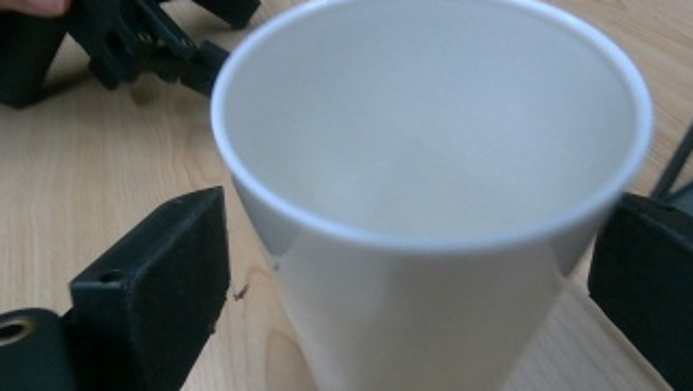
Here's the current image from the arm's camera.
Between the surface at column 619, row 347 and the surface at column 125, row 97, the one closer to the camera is the surface at column 619, row 347.
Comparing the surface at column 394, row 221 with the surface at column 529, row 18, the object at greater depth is the surface at column 394, row 221.
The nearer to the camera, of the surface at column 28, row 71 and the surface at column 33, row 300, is the surface at column 33, row 300.
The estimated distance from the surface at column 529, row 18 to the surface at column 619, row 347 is 11 cm.
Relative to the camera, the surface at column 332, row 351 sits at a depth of 10 cm.
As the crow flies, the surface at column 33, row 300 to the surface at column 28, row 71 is 14 cm.
